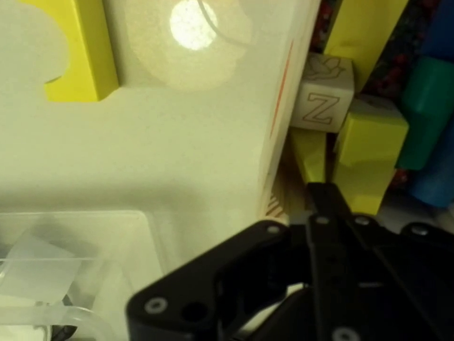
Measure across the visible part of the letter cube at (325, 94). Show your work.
Physical size: about 4.0 cm
Edges: (317, 130), (335, 57)
Size in the image = sqrt((335 - 317)^2 + (130 - 57)^2) = 75 px
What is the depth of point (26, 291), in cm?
24.3
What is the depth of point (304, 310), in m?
0.086
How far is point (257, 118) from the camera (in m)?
0.226
